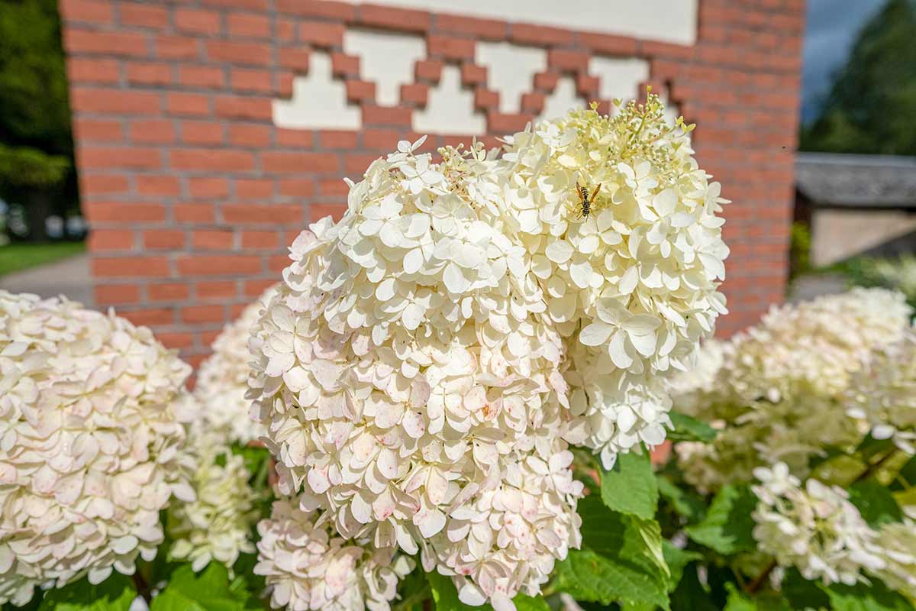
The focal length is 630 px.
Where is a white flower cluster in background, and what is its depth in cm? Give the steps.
Location: (214, 502)
Opposite edges: (202, 568), (206, 408)
Size in the image = sqrt((206 - 202)**2 + (568 - 408)**2) = 160 px
Actual size ~ 12.2 cm
Distance from the camera = focal length * actual size / size in the image = 630 * 12.2 / 160 = 48.0 cm
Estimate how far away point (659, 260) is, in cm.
32.8
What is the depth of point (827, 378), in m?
0.561
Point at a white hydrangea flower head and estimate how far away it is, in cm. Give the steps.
Location: (618, 260)
Opposite edges: (596, 114), (640, 441)
Size in the image = sqrt((640 - 596)**2 + (441 - 114)**2) = 330 px
Actual size ~ 17.6 cm
Distance from the camera = focal length * actual size / size in the image = 630 * 17.6 / 330 = 33.6 cm
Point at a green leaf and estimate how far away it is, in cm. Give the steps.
Location: (727, 522)
Opposite edges: (713, 549), (748, 486)
Size in the image = sqrt((748 - 713)**2 + (549 - 486)**2) = 72 px
Actual size ~ 5.7 cm
Distance from the camera = focal length * actual size / size in the image = 630 * 5.7 / 72 = 49.9 cm
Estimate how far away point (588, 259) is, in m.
0.332
